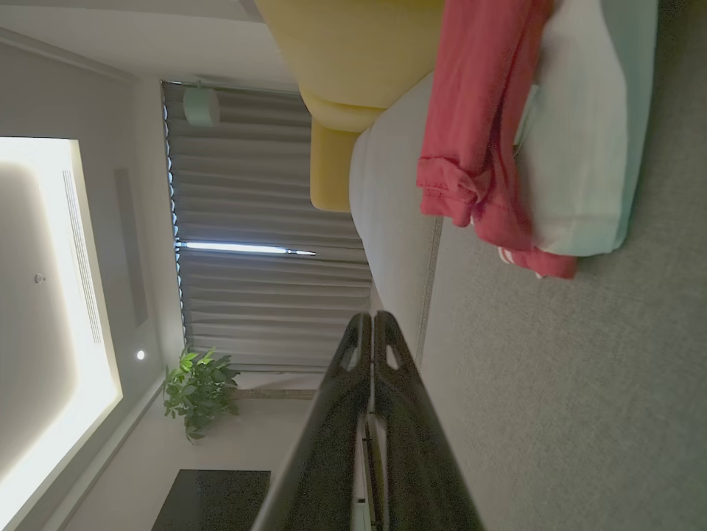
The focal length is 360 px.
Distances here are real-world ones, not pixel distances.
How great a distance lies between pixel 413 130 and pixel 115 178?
3412mm

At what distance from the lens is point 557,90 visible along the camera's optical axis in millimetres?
148

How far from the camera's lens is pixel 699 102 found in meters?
0.115

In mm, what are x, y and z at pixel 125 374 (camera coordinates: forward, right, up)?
(3453, -2179, -1041)

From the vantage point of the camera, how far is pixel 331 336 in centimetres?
406.9

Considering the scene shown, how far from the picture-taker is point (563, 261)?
15.4 centimetres

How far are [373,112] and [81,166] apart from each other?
7.985 ft

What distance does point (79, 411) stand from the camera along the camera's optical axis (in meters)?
2.969

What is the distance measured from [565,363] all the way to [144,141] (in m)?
4.063

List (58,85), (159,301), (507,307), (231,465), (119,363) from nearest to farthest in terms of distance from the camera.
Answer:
(507,307), (58,85), (231,465), (119,363), (159,301)

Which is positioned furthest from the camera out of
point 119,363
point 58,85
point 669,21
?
point 119,363

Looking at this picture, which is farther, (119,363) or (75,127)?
(119,363)

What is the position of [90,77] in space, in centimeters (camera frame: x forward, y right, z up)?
(285.1, -198.1, 141.0)

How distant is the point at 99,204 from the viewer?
3.038 metres

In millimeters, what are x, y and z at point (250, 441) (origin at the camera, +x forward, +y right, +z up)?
(3157, -926, -1571)

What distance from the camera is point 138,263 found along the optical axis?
143.78 inches

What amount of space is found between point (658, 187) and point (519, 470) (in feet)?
0.518

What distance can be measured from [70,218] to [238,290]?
1576 mm

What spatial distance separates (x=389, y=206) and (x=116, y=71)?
10.912 ft

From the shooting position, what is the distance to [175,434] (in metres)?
3.214

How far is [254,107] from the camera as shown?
347.4cm

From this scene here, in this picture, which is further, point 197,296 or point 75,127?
point 197,296

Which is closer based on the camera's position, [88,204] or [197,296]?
[88,204]
